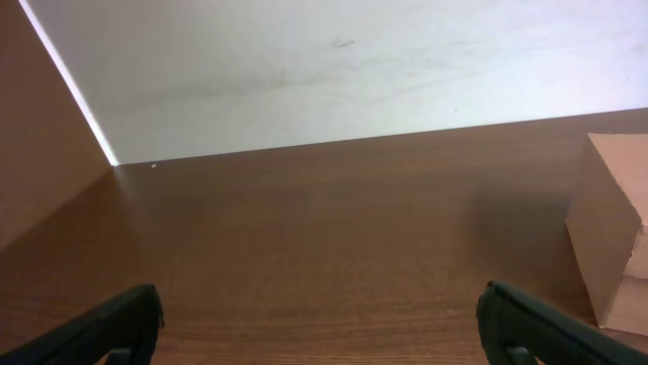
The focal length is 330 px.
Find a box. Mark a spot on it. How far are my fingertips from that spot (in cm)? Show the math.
Where the fingertips would meet: pixel (321, 299), depth: about 9.5 cm
Box: pixel (609, 208), depth: about 24.5 cm
Forward = object depth - fingertip depth = 24.5 - 9.5 = 15.0 cm
Right of the fingertips: about 21.5 cm
Down from the fingertips: about -1.5 cm
Distance = sqrt(forward^2 + right^2 + down^2) = sqrt(15.0^2 + 21.5^2 + (-1.5)^2) = 26.3 cm
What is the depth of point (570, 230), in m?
0.331
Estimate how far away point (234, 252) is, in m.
0.387
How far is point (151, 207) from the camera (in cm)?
51.8
